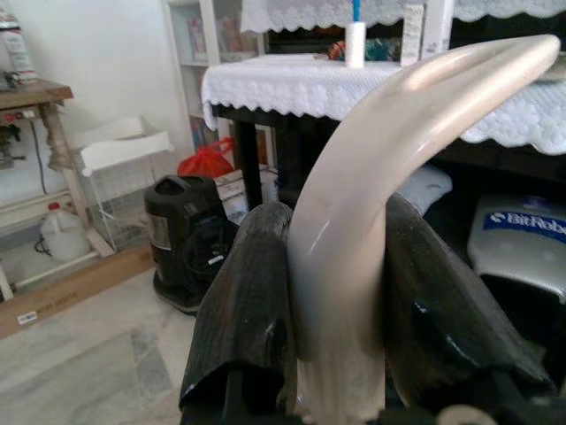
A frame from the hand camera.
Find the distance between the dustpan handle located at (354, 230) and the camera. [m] 0.06
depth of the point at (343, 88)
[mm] 763
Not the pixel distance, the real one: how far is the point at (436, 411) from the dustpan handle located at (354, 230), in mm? 35
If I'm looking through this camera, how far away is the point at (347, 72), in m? 0.76
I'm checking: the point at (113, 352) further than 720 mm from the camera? yes
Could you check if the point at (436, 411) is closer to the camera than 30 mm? no
